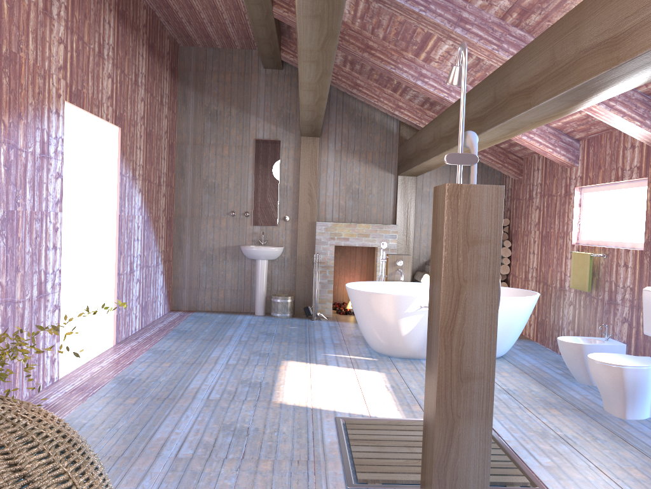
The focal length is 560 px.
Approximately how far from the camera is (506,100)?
3640 mm

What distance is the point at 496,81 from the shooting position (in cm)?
385

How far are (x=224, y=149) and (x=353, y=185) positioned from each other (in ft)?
6.12

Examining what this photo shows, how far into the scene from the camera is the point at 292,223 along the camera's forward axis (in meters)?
7.88

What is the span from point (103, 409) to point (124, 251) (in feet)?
7.85

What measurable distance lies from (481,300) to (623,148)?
3.24m

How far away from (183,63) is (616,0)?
6.41m

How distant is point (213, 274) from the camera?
786 centimetres

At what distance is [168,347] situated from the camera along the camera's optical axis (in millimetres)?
5551

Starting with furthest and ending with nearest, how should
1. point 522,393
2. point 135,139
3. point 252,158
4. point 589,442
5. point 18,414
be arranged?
point 252,158 > point 135,139 > point 522,393 > point 589,442 > point 18,414

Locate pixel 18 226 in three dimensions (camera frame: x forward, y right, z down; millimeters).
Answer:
(3692, -2013, -114)

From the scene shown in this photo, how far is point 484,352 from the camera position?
248cm

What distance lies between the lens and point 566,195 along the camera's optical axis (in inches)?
234

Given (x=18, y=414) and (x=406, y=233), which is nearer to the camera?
(x=18, y=414)

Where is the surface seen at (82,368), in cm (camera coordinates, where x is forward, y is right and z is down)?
(472, -204, 103)

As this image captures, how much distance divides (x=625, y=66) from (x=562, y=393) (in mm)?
2978

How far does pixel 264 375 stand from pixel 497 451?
2089 millimetres

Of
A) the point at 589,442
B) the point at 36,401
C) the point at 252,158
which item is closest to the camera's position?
the point at 589,442

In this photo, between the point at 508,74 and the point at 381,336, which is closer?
the point at 508,74

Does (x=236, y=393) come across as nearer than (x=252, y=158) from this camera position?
Yes

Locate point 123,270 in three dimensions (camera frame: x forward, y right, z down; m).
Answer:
(5.78, -2.08, 0.26)

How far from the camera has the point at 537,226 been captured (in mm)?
6685

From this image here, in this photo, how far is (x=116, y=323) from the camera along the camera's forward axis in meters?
5.63
